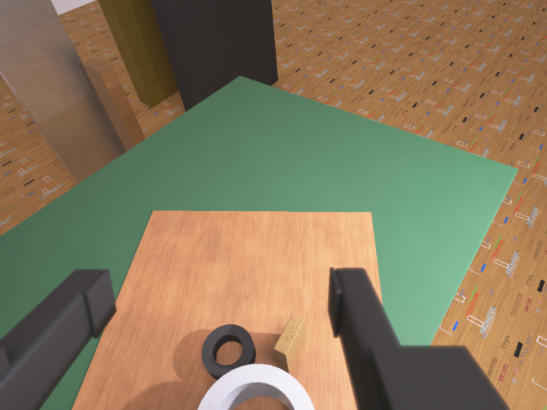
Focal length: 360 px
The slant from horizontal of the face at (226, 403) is 90°.
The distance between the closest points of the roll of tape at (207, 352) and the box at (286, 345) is 26 mm.
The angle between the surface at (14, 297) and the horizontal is 0°.
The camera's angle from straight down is 42°.
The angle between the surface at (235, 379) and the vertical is 90°.
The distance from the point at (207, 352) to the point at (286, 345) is 93 mm.
